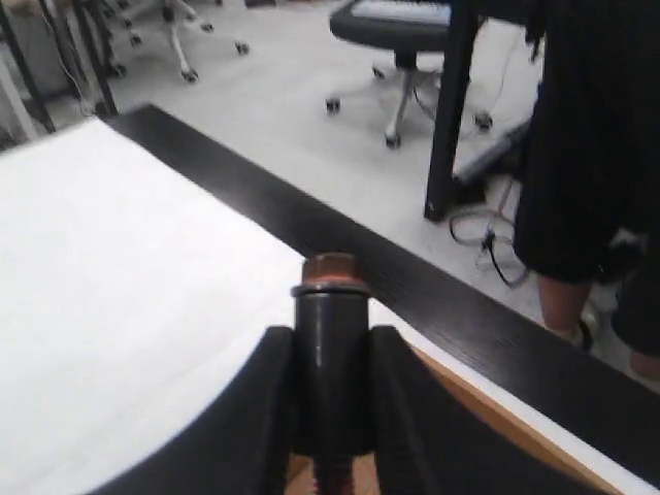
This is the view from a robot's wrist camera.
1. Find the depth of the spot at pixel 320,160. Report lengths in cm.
~187.5 cm
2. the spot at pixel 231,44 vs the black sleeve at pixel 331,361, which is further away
the spot at pixel 231,44
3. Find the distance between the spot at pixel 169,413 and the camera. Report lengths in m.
~0.347 m
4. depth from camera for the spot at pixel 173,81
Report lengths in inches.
~94.4 in
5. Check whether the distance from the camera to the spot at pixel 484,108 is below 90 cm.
no
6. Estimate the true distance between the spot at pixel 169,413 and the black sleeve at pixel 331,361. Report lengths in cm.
~28.1 cm
